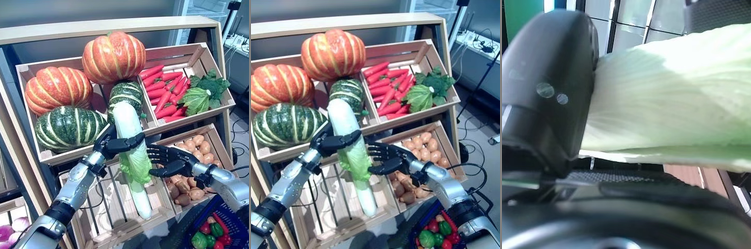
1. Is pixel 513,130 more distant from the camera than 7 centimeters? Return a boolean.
false
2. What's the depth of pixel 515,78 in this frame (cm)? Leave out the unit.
4.9
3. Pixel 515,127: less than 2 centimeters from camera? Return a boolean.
false
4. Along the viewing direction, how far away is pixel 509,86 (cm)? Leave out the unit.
4.8
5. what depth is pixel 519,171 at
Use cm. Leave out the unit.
5.0
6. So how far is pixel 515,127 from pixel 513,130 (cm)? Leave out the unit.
0.1
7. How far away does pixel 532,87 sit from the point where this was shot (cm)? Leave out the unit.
4.8
